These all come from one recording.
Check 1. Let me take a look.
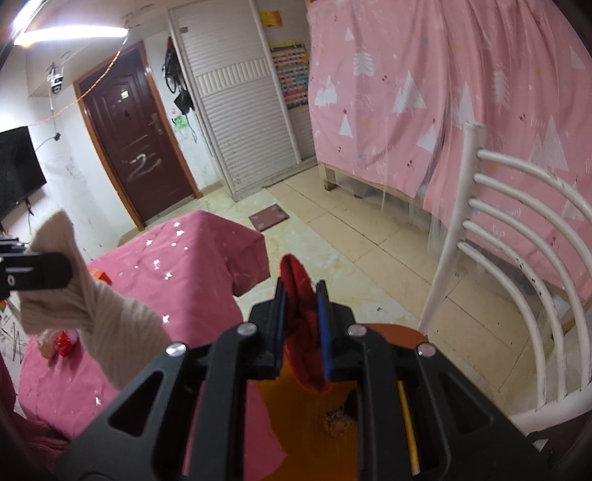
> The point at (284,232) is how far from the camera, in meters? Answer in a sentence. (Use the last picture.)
Seen from the camera, the point at (284,232) lies at a depth of 1.566 m.
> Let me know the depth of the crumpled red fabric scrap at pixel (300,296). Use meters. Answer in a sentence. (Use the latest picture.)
Along the camera's viewing axis, the crumpled red fabric scrap at pixel (300,296) is 0.104 m out.
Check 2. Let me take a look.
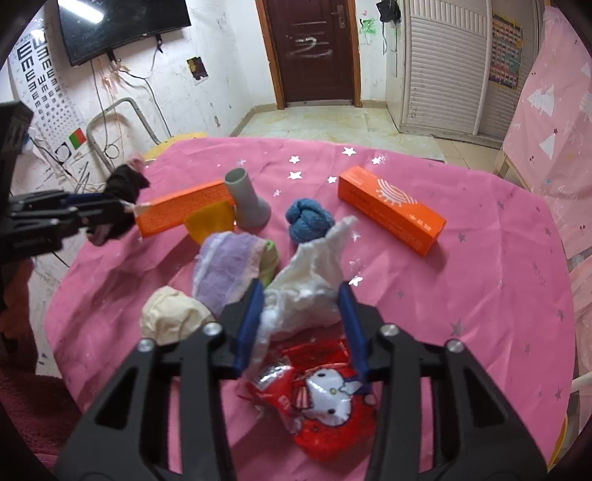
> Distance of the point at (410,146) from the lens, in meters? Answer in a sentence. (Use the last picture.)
The point at (410,146) appears at a camera distance of 1.537 m.
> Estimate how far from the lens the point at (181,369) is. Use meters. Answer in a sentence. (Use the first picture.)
The range from the camera to the point at (181,369) is 0.056 m.
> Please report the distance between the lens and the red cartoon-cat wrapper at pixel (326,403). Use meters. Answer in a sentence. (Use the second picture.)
The range from the camera to the red cartoon-cat wrapper at pixel (326,403) is 0.080 m.
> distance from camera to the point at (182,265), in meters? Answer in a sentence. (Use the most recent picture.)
The z-distance from the camera to the point at (182,265) is 0.174 m.
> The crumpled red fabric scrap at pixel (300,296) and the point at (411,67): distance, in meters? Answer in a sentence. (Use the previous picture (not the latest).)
The 3D distance between the crumpled red fabric scrap at pixel (300,296) and the point at (411,67) comes to 1.192 m.
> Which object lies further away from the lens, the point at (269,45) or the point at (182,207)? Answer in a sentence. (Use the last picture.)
Looking at the point at (269,45) and the point at (182,207), the one further back is the point at (269,45).
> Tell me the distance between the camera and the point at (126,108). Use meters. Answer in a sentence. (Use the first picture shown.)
The estimated depth of the point at (126,108) from the camera is 1.628 m.
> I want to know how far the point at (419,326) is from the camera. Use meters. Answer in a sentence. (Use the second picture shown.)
The range from the camera to the point at (419,326) is 0.121 m.
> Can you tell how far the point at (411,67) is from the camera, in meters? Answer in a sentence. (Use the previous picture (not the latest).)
Relative to the camera, the point at (411,67) sits at a depth of 0.779 m.
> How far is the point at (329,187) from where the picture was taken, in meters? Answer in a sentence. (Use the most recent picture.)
The camera sees the point at (329,187) at a depth of 0.208 m.
